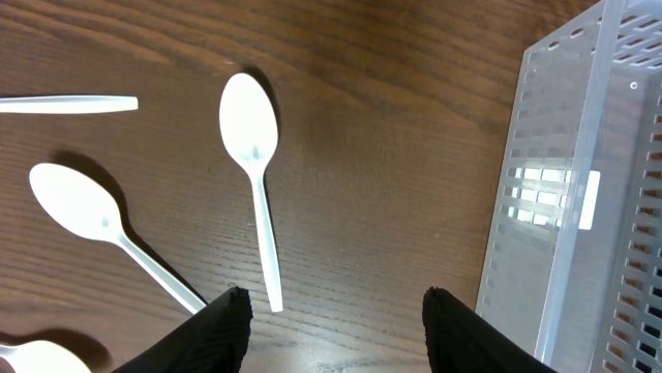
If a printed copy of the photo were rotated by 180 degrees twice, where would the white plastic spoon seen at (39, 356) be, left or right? left
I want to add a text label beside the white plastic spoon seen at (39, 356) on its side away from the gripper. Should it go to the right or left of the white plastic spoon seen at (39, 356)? left
